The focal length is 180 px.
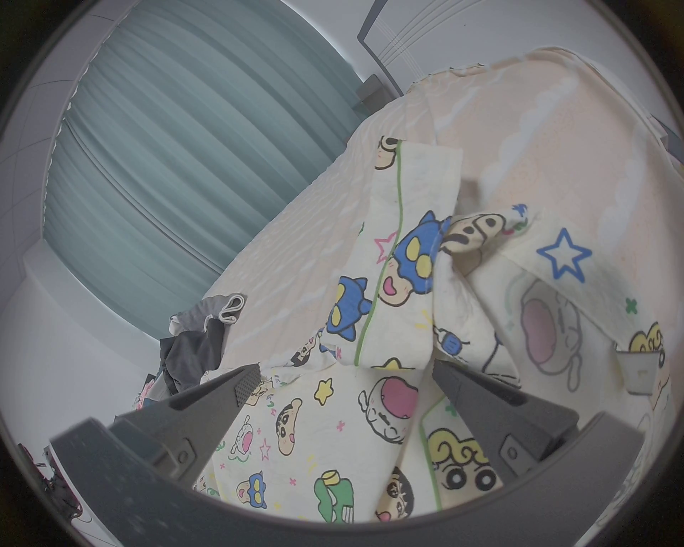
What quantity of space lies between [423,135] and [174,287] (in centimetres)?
206.4

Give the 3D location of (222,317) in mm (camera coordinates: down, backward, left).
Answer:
(110, -405, 296)

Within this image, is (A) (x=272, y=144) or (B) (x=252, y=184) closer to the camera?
(A) (x=272, y=144)

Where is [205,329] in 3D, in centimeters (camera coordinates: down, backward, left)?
(19.6, -53.8, 47.2)

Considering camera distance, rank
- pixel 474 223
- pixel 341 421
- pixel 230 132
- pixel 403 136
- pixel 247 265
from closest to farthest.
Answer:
pixel 474 223, pixel 341 421, pixel 403 136, pixel 247 265, pixel 230 132

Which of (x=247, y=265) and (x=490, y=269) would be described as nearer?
(x=490, y=269)

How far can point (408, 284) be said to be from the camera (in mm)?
87

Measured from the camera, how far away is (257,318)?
341mm

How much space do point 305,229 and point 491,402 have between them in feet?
1.526

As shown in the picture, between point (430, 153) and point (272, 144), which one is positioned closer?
point (430, 153)

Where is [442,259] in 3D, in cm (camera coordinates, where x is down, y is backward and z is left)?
(-0.6, -7.5, -4.5)

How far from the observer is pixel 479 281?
0.086m

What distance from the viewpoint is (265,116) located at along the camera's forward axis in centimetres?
86.6

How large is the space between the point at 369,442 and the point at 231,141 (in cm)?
142.8

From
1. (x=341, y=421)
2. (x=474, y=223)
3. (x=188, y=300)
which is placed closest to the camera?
(x=474, y=223)

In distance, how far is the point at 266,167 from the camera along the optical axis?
1.053 meters

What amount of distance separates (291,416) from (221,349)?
34.5 centimetres

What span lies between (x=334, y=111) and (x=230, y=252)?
50.48 inches

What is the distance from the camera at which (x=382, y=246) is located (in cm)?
11.2

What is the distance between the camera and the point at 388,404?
3.56 inches

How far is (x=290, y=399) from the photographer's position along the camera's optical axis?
155 mm

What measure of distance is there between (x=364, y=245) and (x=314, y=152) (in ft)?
4.068

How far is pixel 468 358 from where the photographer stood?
7.0 centimetres
